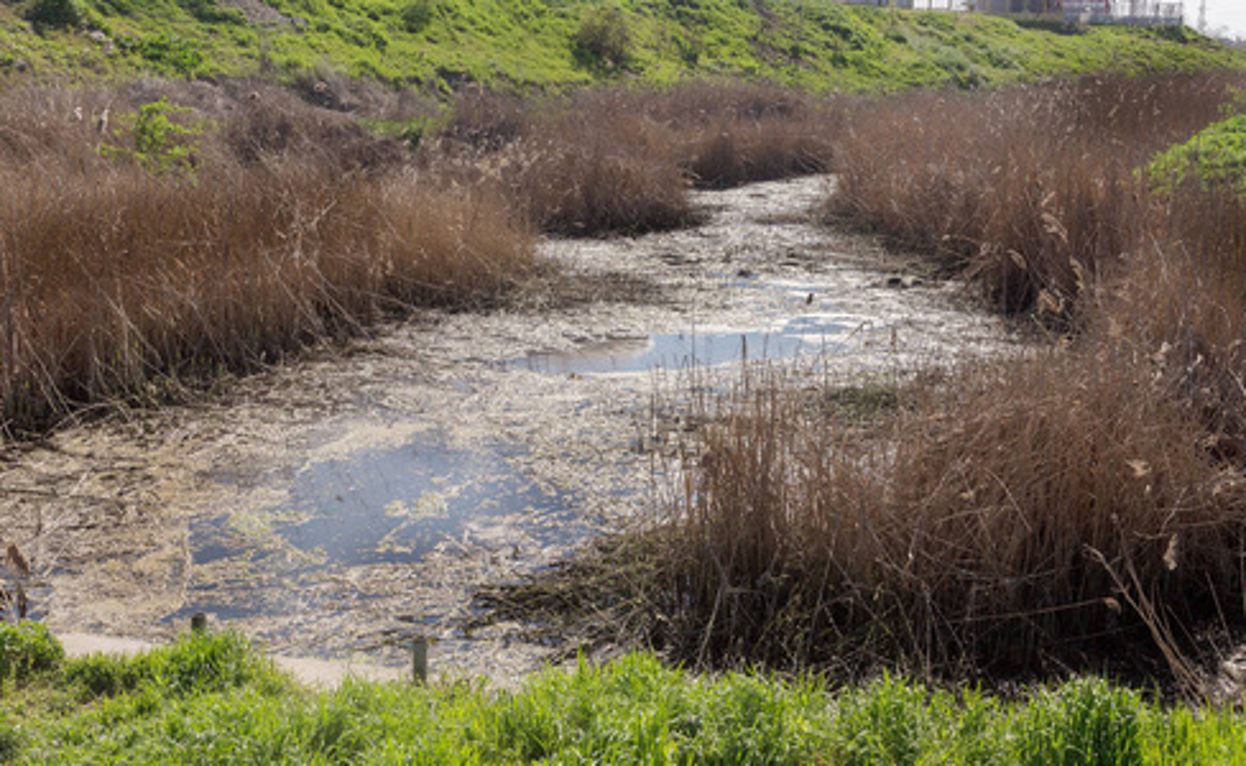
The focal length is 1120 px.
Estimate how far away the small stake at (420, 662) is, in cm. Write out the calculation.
Edge pixels: (420, 634), (420, 684)
Actual size ≈ 16.7 cm
Size in pixels = 684 − 634 = 50 px
Depth = focal length × actual size ÷ size in pixels = 1120 × 16.7 ÷ 50 = 374.1 cm
